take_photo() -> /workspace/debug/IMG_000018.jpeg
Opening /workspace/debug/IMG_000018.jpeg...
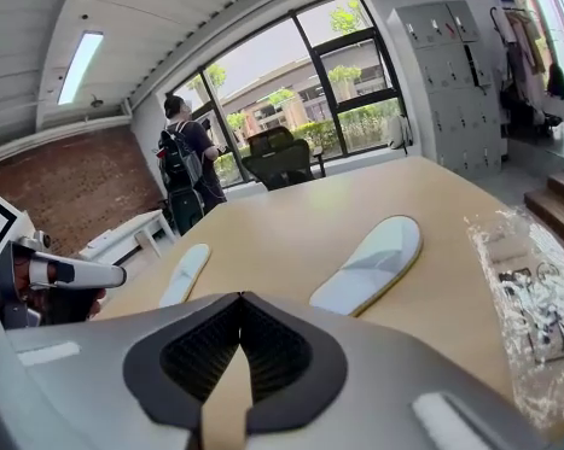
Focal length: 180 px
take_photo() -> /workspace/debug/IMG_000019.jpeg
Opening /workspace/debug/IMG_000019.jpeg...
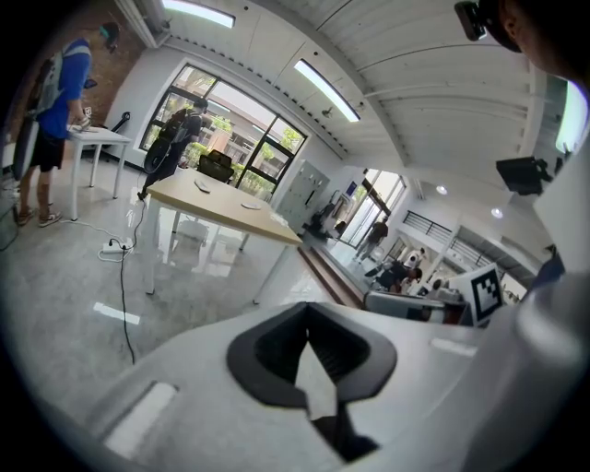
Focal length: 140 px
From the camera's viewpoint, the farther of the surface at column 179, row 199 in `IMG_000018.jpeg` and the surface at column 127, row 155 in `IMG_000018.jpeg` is the surface at column 127, row 155 in `IMG_000018.jpeg`.
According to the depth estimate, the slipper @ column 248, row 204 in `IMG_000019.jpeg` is 1.08 metres from the camera.
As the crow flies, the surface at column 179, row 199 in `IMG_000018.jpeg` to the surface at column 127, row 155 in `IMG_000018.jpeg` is 2.88 metres.
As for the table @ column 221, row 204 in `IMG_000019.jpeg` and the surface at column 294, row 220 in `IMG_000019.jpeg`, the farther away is the surface at column 294, row 220 in `IMG_000019.jpeg`.
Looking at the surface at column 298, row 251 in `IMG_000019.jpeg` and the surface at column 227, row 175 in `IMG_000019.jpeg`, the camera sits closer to the surface at column 227, row 175 in `IMG_000019.jpeg`.
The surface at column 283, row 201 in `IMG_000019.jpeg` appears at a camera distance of 3.11 metres.
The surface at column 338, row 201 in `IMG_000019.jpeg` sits 3.90 metres from the camera.
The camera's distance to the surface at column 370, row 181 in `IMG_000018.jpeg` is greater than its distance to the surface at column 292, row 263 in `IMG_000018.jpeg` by 0.22 metres.
